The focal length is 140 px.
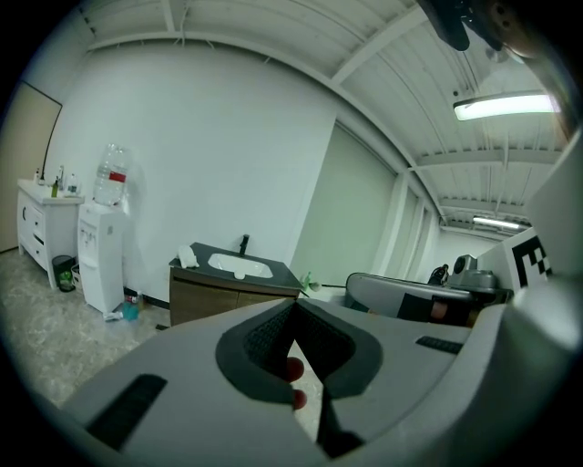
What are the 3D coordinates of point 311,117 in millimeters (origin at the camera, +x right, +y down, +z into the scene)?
(177, -1107, 1098)

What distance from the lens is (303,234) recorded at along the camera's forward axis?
1.413 m

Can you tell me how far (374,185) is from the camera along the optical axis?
1.744 meters

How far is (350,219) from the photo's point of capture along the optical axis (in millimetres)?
1640

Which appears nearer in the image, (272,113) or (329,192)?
(272,113)

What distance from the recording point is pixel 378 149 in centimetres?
158.1

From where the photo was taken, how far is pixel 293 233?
1231mm

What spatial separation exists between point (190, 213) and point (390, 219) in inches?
100.85

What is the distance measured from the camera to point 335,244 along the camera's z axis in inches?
63.42

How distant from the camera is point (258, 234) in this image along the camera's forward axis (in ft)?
3.654

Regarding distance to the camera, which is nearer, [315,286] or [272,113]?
[272,113]

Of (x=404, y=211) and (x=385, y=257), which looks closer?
(x=385, y=257)

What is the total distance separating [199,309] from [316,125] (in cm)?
172.4

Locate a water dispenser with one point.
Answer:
(104, 242)

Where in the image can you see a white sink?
[236,267]

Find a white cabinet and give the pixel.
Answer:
(35, 219)

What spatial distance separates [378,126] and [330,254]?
1720 mm

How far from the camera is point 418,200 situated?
90.14 inches

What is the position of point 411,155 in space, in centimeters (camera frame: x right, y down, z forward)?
(183.4, -117.4, 156.4)

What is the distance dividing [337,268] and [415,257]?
2.618m
